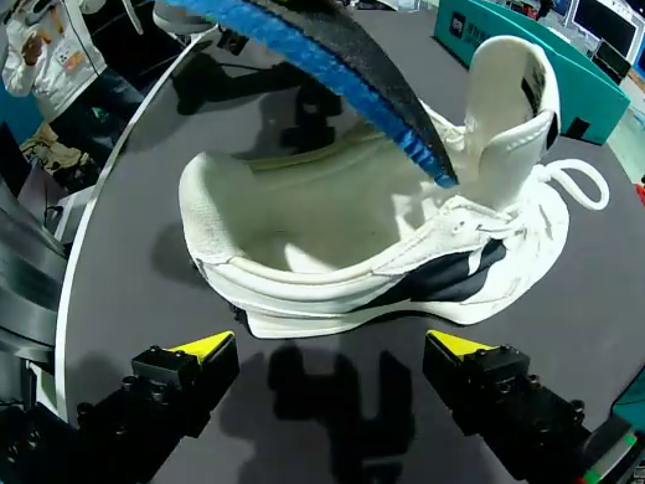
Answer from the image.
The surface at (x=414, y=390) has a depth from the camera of 15.5 cm.
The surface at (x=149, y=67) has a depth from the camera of 193.2 cm.
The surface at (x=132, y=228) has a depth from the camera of 23.8 cm.
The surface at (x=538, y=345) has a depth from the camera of 15.5 cm.
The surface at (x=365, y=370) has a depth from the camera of 16.5 cm.
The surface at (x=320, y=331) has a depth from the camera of 17.3 cm.
